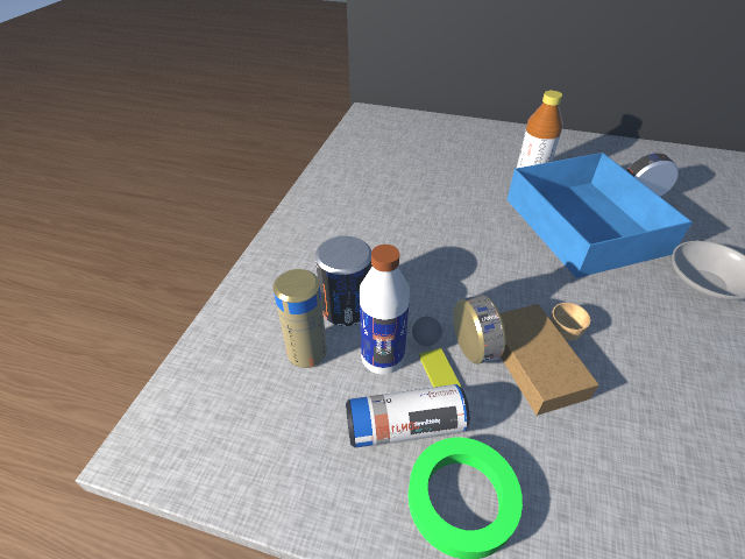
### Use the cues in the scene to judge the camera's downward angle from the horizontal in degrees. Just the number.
45

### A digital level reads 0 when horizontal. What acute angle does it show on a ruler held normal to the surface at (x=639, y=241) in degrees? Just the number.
0

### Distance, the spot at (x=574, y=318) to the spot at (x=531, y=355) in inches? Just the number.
4.9

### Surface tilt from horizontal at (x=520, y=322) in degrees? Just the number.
0

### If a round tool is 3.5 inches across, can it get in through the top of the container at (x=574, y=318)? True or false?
false

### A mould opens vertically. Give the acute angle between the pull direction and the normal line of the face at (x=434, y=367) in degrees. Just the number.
1

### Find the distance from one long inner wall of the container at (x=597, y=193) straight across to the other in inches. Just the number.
7.1

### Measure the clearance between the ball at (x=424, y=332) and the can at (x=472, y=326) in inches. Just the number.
0.7

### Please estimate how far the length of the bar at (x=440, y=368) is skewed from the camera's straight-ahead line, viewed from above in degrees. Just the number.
17

